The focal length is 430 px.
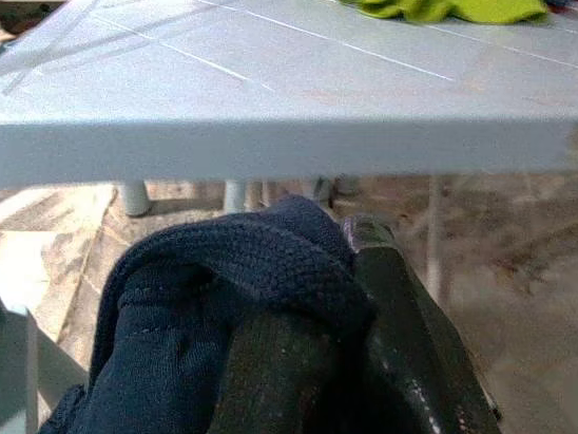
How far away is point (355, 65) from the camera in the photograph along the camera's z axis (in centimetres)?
25.9

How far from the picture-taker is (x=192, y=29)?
0.305m

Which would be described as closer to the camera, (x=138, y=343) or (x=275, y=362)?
(x=275, y=362)

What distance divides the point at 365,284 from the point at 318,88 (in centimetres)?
18.2

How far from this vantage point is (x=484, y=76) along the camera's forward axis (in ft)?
0.833

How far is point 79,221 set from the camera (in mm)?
1271

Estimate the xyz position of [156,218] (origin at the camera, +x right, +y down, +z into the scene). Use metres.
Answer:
(-0.398, 0.003, 1.287)

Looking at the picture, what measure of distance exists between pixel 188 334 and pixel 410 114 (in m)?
0.177

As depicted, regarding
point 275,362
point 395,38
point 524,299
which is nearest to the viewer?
point 275,362

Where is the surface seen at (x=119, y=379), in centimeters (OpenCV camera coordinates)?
(-3.2, 3.1, 8.3)

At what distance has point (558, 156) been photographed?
9.68 inches

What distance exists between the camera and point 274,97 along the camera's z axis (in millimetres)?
222

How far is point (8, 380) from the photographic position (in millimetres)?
580

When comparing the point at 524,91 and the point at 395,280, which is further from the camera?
the point at 524,91

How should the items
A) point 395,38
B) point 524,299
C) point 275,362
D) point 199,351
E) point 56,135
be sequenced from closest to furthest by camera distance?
point 275,362 → point 199,351 → point 56,135 → point 395,38 → point 524,299

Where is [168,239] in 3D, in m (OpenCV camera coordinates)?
(-0.022, 0.004, 0.077)

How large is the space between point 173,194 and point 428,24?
3.770 feet

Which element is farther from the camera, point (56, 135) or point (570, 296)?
point (570, 296)

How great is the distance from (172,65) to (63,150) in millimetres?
79

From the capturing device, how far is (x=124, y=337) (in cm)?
8.5

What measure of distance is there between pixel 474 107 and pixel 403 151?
0.147 feet

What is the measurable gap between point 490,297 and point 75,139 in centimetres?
110.3

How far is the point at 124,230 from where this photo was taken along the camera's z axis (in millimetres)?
1246
